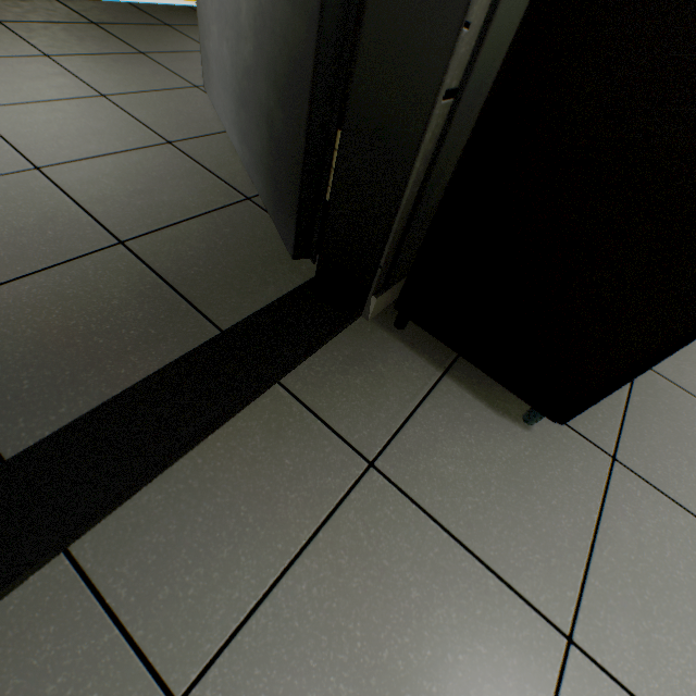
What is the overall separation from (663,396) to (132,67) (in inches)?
115

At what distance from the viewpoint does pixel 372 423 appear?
2.89 ft

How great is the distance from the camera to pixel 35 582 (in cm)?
57

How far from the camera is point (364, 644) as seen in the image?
24.0 inches

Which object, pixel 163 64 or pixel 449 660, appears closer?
pixel 449 660

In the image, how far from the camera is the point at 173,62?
6.82 feet

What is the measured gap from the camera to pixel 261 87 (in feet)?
3.51

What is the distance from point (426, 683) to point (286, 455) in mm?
470

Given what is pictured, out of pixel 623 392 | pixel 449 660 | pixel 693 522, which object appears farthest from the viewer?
pixel 623 392

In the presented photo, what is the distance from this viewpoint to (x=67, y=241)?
1034mm

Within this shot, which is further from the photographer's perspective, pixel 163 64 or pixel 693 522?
pixel 163 64

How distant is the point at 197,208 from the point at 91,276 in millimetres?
458

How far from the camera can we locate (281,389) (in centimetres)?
88

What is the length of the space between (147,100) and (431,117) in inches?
67.7

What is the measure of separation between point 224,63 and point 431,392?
1.51 m

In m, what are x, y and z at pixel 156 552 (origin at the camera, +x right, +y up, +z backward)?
(-0.35, -0.37, -0.63)

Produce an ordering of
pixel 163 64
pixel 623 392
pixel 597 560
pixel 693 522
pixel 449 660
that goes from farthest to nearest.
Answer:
pixel 163 64
pixel 623 392
pixel 693 522
pixel 597 560
pixel 449 660

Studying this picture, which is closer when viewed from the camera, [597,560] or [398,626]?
[398,626]

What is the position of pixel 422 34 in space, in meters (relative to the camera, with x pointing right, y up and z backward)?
(0.13, 0.55, -0.60)

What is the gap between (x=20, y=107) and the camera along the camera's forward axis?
143 centimetres

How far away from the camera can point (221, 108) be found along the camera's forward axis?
1601 mm

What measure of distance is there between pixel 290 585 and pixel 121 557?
0.30m

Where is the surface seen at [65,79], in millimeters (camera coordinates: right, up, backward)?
(-1343, 1276, -1656)
